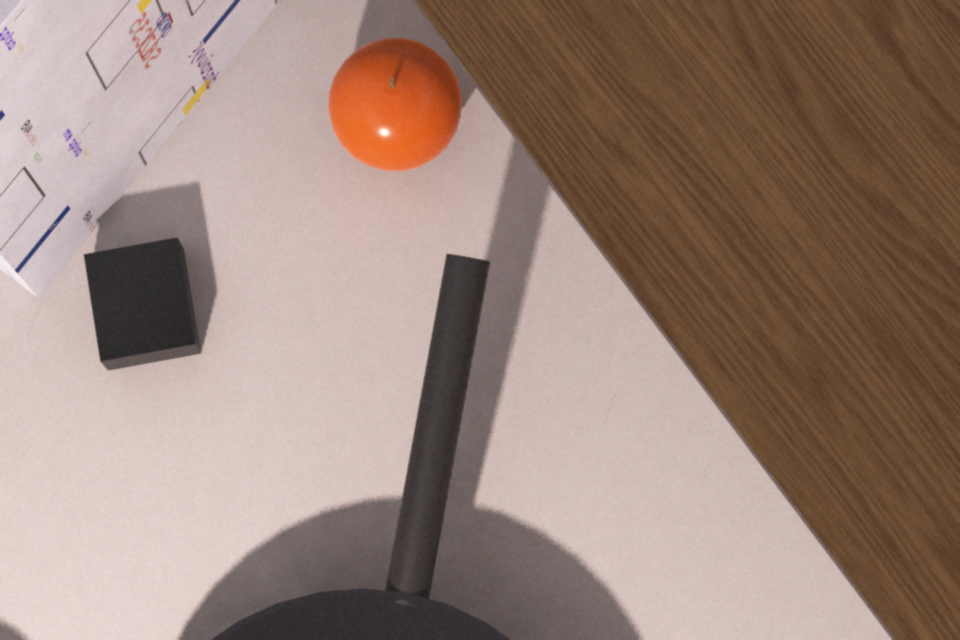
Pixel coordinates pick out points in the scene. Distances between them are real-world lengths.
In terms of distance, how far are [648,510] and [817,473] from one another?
32.55 inches

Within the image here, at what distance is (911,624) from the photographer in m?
1.982

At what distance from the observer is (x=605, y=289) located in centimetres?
123.1

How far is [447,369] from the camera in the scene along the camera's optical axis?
1.156 meters

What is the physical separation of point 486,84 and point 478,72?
1.3 centimetres

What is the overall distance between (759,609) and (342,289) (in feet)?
0.882

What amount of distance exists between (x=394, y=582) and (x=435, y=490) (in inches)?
1.93

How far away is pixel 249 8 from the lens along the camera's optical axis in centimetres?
122.6

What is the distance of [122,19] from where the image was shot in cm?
107.4

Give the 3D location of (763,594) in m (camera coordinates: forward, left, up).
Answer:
(1.198, -0.143, -0.138)

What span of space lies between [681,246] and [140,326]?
3.010ft

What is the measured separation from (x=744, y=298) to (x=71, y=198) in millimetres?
968

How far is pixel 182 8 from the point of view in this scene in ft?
3.726

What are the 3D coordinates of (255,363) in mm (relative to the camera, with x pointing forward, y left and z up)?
(1224, 116, -22)

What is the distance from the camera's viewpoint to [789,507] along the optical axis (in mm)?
1207

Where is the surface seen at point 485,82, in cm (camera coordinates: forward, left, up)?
(208.1, -0.5, 20.8)

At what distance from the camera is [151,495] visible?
47.65 inches

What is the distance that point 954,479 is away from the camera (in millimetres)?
2007
